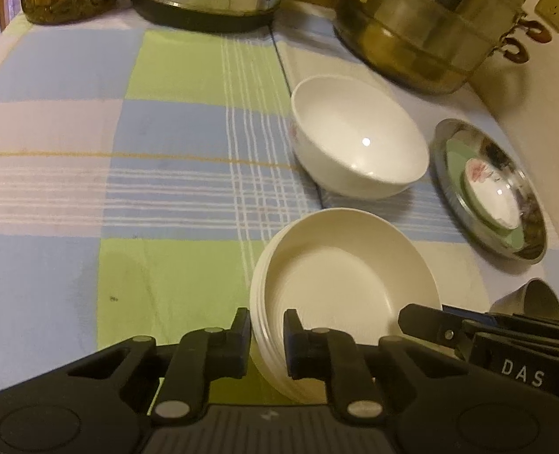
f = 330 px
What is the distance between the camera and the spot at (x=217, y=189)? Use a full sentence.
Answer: By my estimate, the spot at (x=217, y=189) is 0.254 m from the camera.
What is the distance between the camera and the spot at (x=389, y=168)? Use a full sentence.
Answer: By my estimate, the spot at (x=389, y=168) is 0.276 m from the camera.
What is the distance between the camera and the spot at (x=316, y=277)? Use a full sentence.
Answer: By my estimate, the spot at (x=316, y=277) is 0.199 m from the camera.
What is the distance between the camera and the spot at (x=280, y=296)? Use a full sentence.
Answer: By my estimate, the spot at (x=280, y=296) is 0.183 m from the camera.
